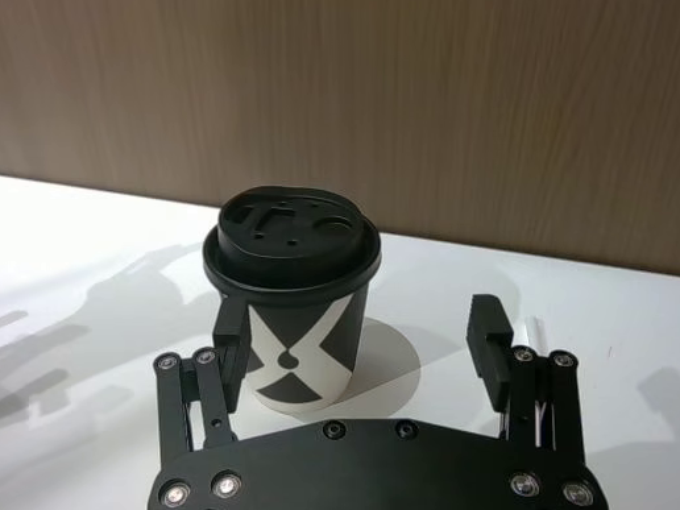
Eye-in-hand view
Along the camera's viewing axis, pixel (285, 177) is 450 millimeters out.
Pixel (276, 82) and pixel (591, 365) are 303 millimeters apart.
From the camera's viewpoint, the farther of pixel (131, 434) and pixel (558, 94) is pixel (558, 94).
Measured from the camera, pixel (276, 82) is 408 millimeters away.
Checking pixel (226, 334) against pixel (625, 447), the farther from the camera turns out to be pixel (625, 447).
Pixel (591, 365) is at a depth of 322 millimeters.
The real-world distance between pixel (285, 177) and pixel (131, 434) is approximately 244 millimeters.
